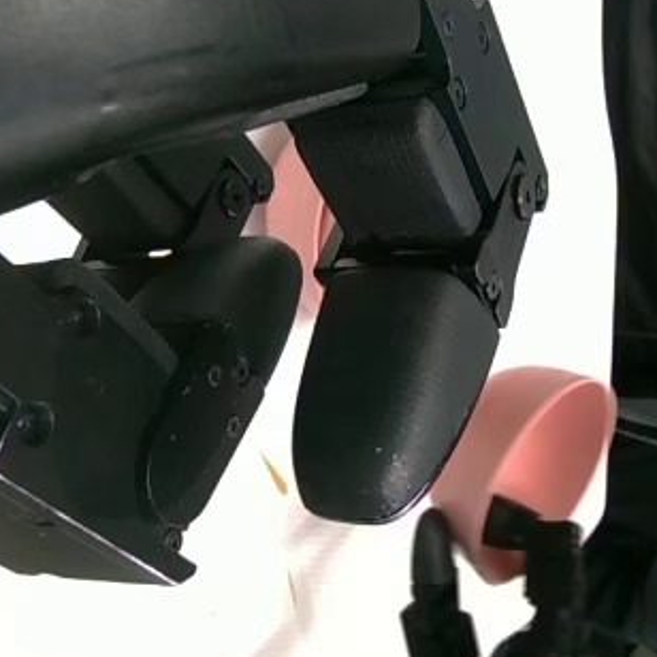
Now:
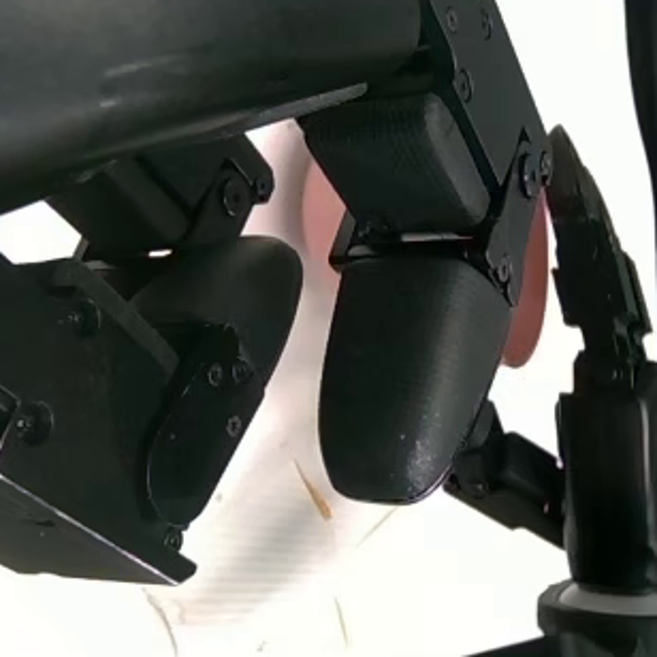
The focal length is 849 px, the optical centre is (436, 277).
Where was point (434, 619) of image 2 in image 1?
[379, 583]
